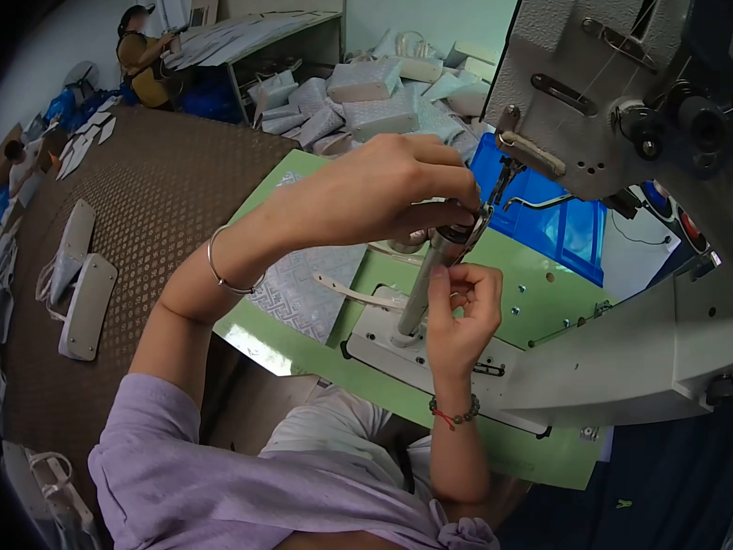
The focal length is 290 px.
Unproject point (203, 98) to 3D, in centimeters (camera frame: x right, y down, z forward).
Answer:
(-164.8, -170.1, 209.8)

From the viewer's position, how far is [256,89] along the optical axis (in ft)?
5.704

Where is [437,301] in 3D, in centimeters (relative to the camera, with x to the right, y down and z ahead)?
(6.2, 2.3, 24.6)

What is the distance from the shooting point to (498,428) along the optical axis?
1.767 ft

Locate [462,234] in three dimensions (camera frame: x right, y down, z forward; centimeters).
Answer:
(7.8, -3.3, 22.5)

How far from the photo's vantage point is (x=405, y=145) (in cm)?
16.1

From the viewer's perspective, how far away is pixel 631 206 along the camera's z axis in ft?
0.444

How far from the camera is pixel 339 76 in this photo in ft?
4.000

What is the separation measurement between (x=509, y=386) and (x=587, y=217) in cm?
65.9

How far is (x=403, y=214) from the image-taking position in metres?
0.182

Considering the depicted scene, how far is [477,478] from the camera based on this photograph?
0.870 feet

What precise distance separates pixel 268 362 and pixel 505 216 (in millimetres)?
739

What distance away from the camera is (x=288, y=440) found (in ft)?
1.560

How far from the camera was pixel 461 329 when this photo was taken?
0.243 m
